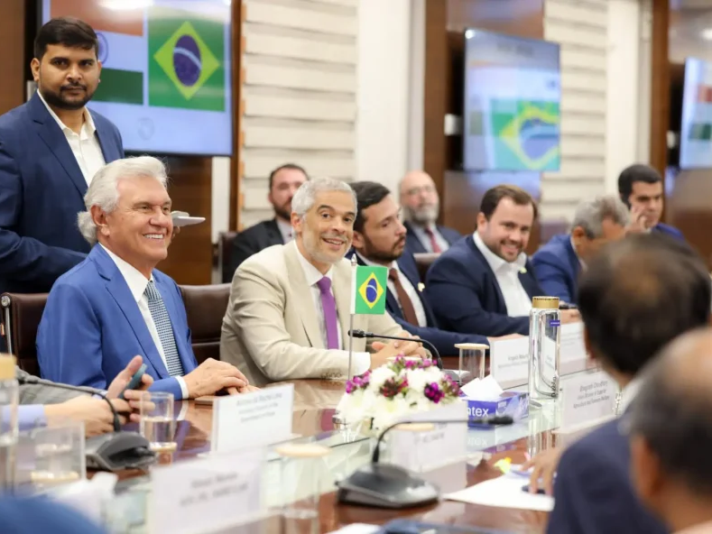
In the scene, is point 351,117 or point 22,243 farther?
point 351,117

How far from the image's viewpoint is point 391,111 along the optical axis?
1354 centimetres

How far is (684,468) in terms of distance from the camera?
1769mm

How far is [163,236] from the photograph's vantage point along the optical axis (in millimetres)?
5686

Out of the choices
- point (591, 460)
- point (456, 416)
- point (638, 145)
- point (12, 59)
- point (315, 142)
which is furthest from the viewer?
point (638, 145)

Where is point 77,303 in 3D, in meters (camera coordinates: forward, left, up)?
(5.22, 0.71, -0.09)

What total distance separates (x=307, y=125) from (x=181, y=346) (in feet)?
22.0

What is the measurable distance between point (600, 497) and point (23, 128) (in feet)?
15.2

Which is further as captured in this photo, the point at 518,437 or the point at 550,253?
the point at 550,253

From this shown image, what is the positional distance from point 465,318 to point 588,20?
355 inches

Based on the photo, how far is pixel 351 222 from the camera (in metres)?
7.02

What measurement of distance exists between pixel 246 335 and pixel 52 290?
1.26 meters

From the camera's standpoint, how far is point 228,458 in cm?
312

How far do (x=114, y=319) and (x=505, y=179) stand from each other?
9722 mm

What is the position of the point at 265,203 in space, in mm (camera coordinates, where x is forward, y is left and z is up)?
(11824, 518, 365)

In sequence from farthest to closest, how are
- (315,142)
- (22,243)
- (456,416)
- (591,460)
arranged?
(315,142)
(22,243)
(456,416)
(591,460)

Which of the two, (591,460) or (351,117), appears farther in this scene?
(351,117)

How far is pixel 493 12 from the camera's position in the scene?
1438 centimetres

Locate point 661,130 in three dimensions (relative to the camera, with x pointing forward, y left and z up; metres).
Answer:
(18.70, -2.78, 1.24)

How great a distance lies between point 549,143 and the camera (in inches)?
603

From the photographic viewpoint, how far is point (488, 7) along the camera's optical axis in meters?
14.3

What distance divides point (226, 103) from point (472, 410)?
6.03 metres

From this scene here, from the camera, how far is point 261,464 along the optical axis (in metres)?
3.24
